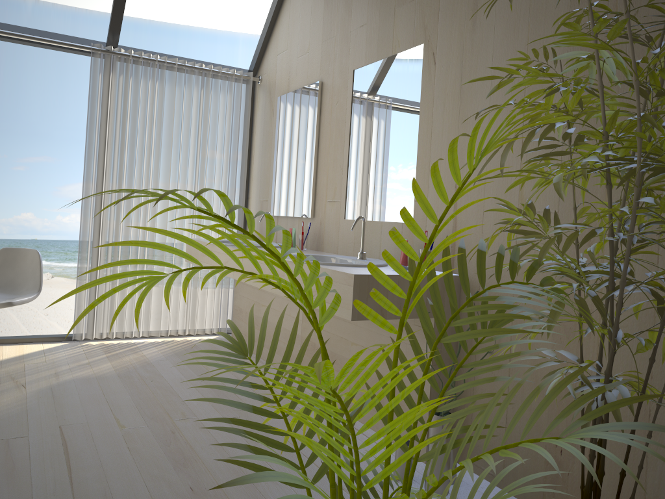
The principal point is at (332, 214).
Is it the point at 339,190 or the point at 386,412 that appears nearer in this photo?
the point at 386,412

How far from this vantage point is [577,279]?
4.00ft

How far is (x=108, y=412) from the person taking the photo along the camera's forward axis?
272 centimetres

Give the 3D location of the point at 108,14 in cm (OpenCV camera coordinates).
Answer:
(-531, -474, 1360)

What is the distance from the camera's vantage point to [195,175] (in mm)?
4368

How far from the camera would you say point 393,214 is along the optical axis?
289 centimetres

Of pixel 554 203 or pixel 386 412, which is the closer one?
pixel 386 412

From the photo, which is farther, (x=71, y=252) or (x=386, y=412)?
(x=71, y=252)

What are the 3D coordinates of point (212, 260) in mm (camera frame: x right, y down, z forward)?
(-770, 295, 3692)

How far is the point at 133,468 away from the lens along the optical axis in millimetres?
2156

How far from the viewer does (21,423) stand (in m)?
2.52

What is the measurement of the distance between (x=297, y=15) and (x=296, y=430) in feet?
11.7

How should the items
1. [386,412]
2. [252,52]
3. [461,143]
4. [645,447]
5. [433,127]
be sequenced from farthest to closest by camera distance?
[252,52], [433,127], [461,143], [386,412], [645,447]

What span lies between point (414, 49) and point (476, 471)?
1914mm

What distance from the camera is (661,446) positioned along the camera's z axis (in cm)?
67

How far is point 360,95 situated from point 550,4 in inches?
51.9

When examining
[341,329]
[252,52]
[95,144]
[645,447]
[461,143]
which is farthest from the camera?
[252,52]

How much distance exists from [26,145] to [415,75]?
41.2 ft

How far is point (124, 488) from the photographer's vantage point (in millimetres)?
1997

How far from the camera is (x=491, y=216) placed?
7.53ft

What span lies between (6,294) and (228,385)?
1553mm

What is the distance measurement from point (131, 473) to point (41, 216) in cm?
1254

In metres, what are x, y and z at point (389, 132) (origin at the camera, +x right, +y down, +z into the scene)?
(0.30, -0.42, 2.96)
